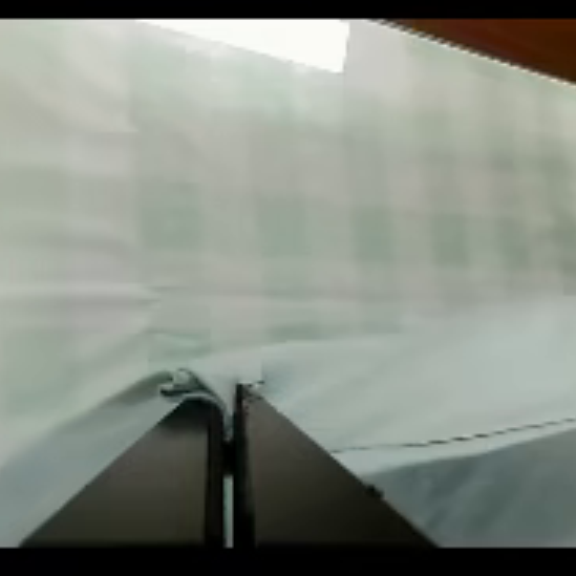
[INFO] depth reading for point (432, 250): 0.538 m
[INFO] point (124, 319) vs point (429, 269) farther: Point (429, 269)
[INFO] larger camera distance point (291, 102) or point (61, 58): Point (291, 102)
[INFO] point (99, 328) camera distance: 0.365 m
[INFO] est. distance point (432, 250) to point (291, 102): 0.147 m
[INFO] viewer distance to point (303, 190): 0.471 m
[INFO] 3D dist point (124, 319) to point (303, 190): 0.153 m
